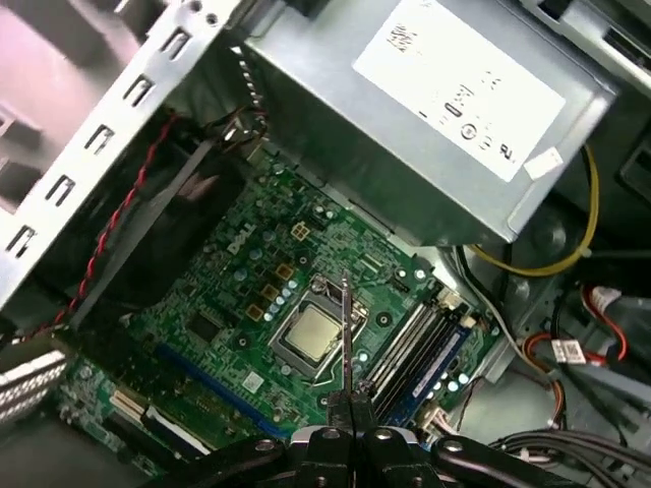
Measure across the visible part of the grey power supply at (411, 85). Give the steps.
Actual size ≈ 11.7 cm
Endpoints: (316, 17), (551, 186)
Apparent size = √((551 - 316)² + (186 - 17)²) = 289 px
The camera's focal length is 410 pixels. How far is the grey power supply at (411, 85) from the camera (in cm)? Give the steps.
Distance = focal length × actual size / apparent size = 410 × 11.7 / 289 = 16.6 cm
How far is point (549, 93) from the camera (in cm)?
16.3
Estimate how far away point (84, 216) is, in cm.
14.9
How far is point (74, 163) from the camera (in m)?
0.140
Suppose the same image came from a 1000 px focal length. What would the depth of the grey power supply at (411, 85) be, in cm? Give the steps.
Distance = focal length × actual size / apparent size = 1000 × 11.7 / 289 = 40.5 cm
